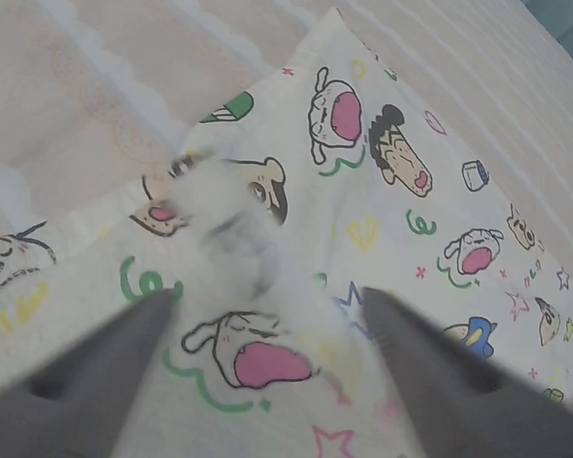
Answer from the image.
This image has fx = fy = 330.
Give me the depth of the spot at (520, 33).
approx. 52.1 cm

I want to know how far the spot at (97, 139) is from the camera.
approx. 13.1 cm

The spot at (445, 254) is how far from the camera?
approx. 19.9 cm

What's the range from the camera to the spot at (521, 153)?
approx. 30.7 cm

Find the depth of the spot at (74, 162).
approx. 12.4 cm

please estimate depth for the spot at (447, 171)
approx. 21.5 cm

